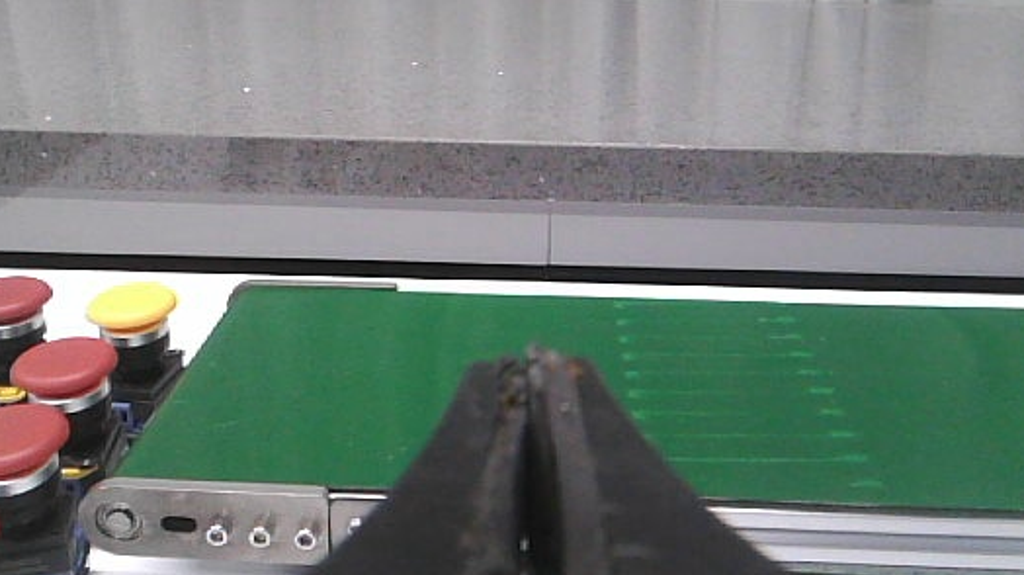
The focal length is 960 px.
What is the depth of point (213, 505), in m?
0.315
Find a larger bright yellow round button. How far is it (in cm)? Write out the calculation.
Location: (135, 306)
Endpoints: (88, 307), (174, 307)
Size in the image = 174 − 88 = 86 px
Actual size ≈ 3.6 cm
Depth = focal length × actual size ÷ size in the image = 960 × 3.6 ÷ 86 = 40.2 cm
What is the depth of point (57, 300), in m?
0.590
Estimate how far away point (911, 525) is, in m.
0.314
